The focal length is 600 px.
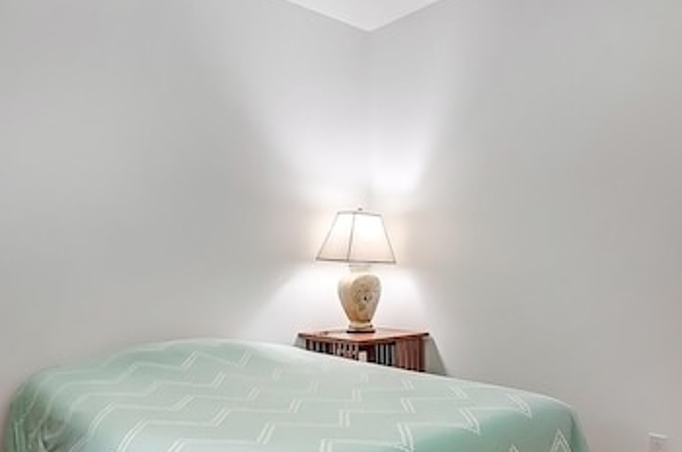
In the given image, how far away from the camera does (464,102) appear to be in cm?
327

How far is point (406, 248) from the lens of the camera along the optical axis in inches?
142

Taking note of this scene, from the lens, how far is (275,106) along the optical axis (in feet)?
11.4

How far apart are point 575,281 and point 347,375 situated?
45.9 inches

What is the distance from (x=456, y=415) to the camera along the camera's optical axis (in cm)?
169

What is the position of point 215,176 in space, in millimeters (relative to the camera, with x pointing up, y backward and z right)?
(246, -3206, -625)

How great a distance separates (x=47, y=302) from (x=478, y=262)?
202cm

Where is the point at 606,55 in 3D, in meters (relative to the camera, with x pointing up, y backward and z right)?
(0.76, -2.61, 1.20)

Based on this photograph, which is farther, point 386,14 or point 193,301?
point 386,14

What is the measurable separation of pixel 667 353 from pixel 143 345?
224 cm

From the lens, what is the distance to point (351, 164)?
3.78 m

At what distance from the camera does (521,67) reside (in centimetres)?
298

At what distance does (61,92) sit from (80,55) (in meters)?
0.19

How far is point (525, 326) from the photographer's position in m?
2.87

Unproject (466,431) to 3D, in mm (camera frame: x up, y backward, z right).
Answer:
(-572, -1597, 352)

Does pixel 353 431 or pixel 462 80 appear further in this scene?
pixel 462 80

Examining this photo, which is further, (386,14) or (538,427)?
(386,14)

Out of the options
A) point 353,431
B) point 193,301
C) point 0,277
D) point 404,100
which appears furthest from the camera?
point 404,100

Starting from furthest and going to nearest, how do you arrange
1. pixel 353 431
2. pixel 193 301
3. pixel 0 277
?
pixel 193 301
pixel 0 277
pixel 353 431

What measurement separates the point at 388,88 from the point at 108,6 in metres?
1.59

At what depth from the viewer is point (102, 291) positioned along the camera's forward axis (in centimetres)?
282

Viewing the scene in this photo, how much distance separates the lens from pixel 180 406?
1896 mm

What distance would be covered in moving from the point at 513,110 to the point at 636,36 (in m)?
0.67
